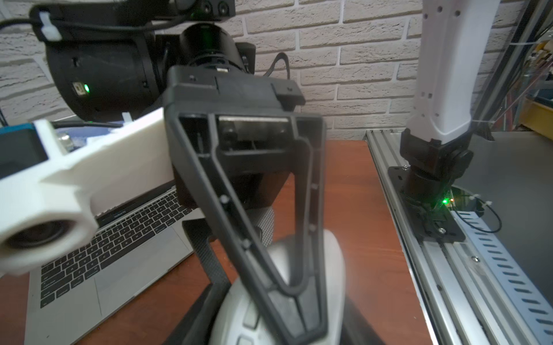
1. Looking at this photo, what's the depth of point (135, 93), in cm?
Maybe 16.6cm.
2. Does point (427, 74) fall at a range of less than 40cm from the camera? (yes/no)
yes
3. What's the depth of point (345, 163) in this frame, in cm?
Depth: 52.1cm.
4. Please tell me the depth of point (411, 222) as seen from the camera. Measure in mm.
Its depth is about 348mm.
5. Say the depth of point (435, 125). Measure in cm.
27.9cm or so.
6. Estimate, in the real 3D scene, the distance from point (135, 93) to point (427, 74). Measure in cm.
Estimated: 34.1cm.
